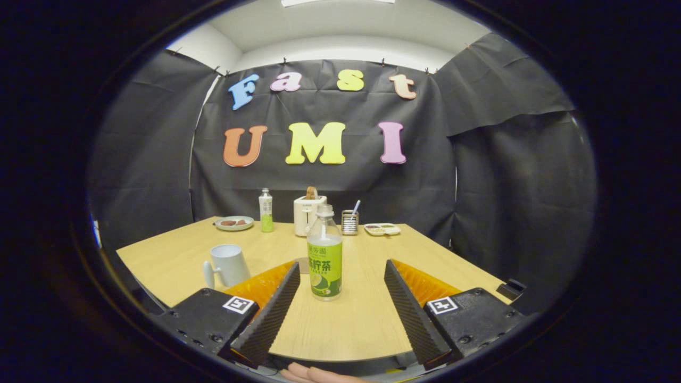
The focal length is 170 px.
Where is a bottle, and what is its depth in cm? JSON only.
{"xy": [324, 255], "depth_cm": 26.2}
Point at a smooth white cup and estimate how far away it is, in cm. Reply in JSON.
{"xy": [230, 265], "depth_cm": 25.2}
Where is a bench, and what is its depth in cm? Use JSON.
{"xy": [361, 313], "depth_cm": 23.0}
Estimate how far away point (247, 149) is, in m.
0.895
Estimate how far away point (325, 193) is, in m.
0.945
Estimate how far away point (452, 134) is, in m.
0.894
